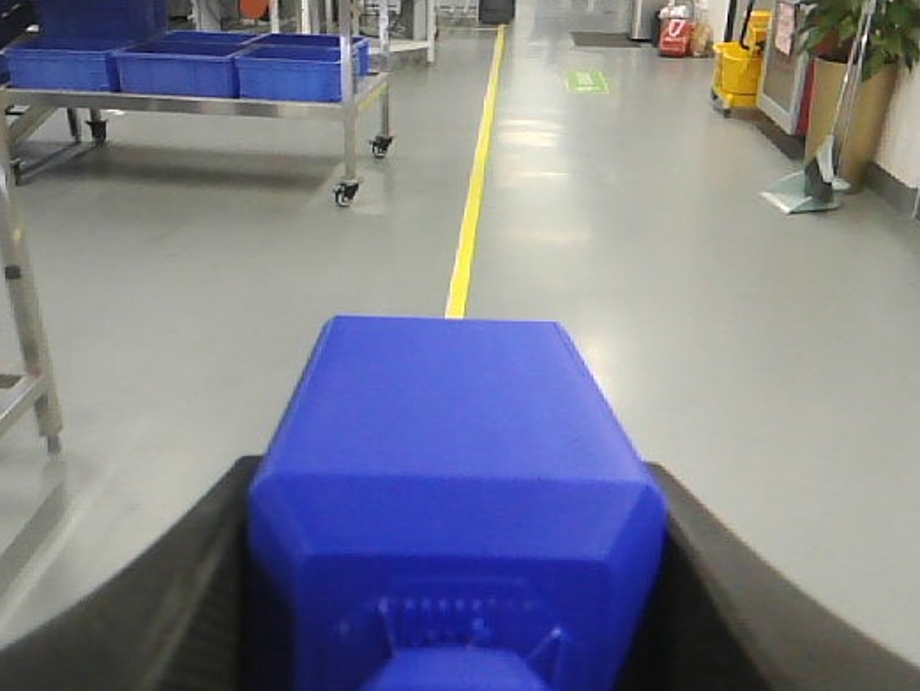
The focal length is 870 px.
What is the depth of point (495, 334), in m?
0.15
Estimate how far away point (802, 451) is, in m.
1.96
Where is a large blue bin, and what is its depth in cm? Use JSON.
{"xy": [458, 511], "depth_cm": 9.2}
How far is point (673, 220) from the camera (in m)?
3.33
